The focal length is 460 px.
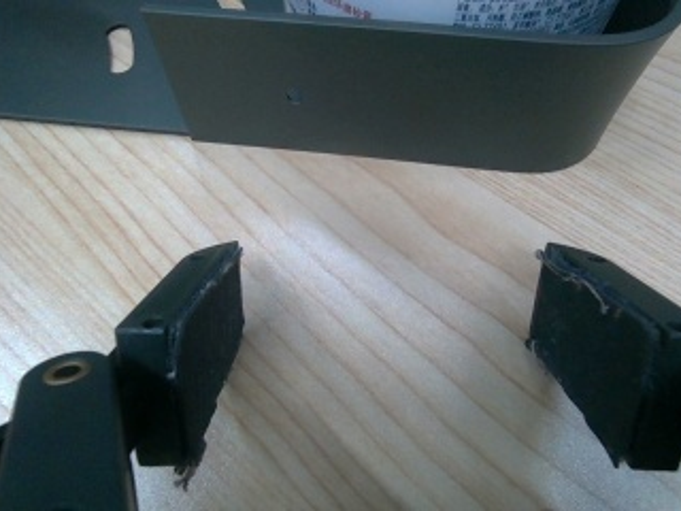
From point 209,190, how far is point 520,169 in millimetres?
86

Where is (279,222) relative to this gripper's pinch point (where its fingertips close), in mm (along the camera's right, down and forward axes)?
(-25, -15, 9)

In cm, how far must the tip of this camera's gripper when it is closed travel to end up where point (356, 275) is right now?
0.6

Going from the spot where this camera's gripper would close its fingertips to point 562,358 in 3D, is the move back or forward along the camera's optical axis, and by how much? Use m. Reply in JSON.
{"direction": "back", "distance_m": 0.030}

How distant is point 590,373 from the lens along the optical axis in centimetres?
7.5

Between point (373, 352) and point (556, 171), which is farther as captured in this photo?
point (556, 171)

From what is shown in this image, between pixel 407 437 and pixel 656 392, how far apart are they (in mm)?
48

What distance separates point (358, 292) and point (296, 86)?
5.3 cm

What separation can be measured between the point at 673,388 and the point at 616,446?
13 mm

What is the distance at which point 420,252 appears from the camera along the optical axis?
0.116 metres

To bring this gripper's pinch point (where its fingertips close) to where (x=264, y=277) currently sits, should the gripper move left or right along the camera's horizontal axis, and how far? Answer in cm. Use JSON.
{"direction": "left", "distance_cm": 2.8}

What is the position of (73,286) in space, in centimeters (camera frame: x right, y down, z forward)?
(-6.5, 0.8, 11.3)

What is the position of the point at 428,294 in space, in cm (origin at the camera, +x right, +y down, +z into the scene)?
(2.1, 0.9, 11.1)

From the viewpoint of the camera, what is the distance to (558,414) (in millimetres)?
97

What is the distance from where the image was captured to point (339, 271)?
0.114 m

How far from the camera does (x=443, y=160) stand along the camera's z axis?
128 mm

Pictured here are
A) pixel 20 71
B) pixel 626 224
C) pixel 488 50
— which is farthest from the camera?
pixel 20 71

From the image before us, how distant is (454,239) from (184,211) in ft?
0.234

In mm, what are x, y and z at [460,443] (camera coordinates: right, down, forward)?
(25, 39, 94)

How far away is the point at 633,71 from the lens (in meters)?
0.102

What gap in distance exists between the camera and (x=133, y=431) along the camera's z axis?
0.060m

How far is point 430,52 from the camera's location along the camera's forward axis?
0.100 m

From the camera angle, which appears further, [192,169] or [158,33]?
[192,169]

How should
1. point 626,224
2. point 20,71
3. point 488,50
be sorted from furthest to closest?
point 20,71 → point 626,224 → point 488,50

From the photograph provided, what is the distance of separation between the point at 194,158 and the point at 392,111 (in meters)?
0.058

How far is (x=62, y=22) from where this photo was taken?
16.1cm
